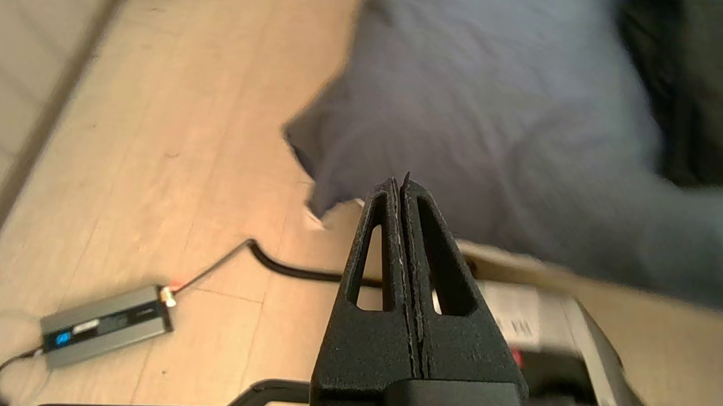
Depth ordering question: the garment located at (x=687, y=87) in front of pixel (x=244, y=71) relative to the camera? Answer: Yes
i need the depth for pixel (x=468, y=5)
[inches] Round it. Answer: Approximately 17 inches
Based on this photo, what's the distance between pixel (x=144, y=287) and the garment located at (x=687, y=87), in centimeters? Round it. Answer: Approximately 92 centimeters
